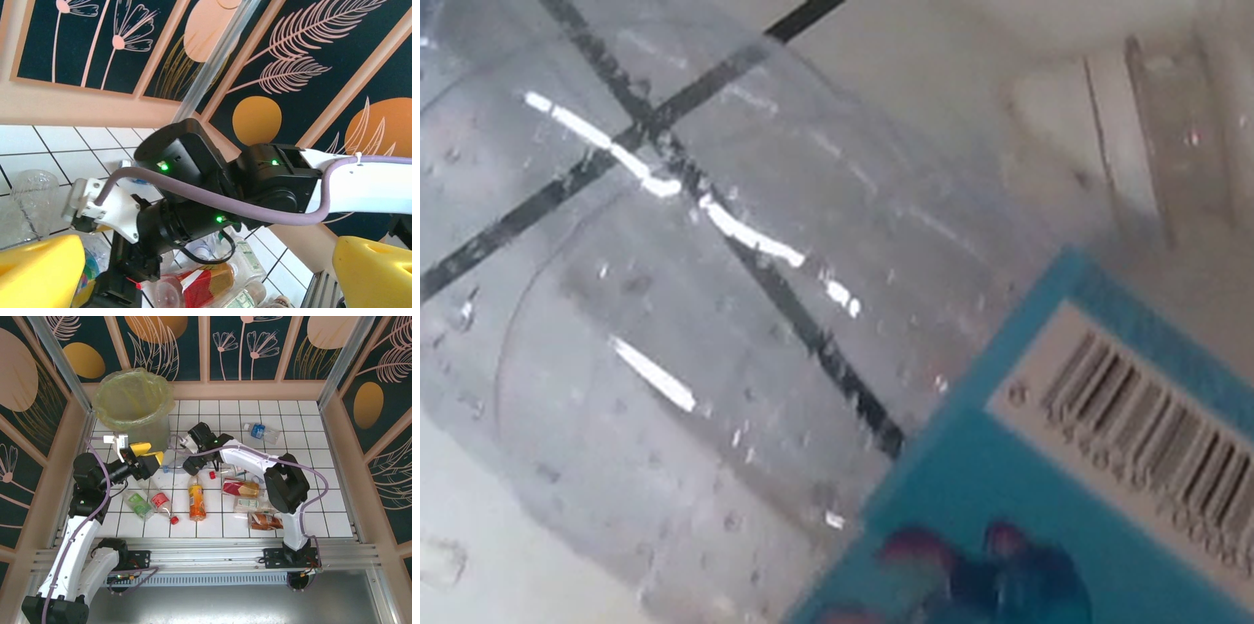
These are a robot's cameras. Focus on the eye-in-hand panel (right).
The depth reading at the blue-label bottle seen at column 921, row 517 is 4 inches.
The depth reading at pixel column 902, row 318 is 5 inches.
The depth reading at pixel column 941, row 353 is 4 inches.
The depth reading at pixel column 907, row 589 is 4 inches.
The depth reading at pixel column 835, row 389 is 5 inches.
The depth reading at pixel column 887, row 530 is 4 inches.
